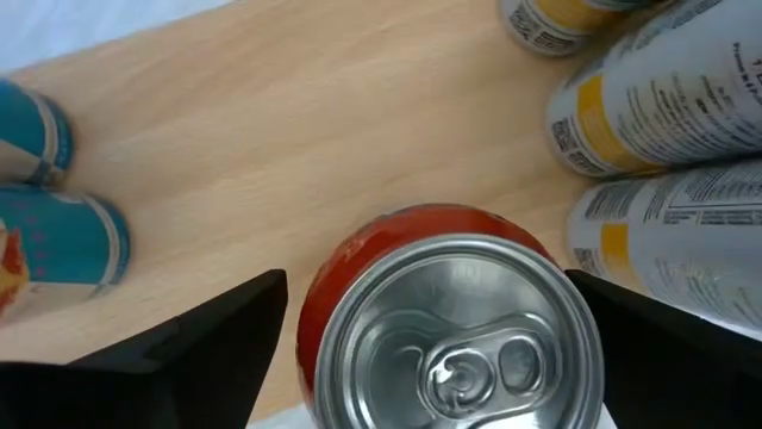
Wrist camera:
Is the robot hand farther right than the board at x=299, y=132? Write 1 for yes and 0 for no.
Answer: 1
To bring the red canned beverage at x=441, y=322 to the board at x=299, y=132, is the motion to the right or to the left in the image?
Answer: left
Hey, in this wrist-cam shot, is the board at x=299, y=132 down or up from the red canned beverage at x=441, y=322?
Answer: up
Destination is the red canned beverage at x=441, y=322. Moving the board at x=299, y=132 there: closer to the camera or farther from the camera?
Answer: closer
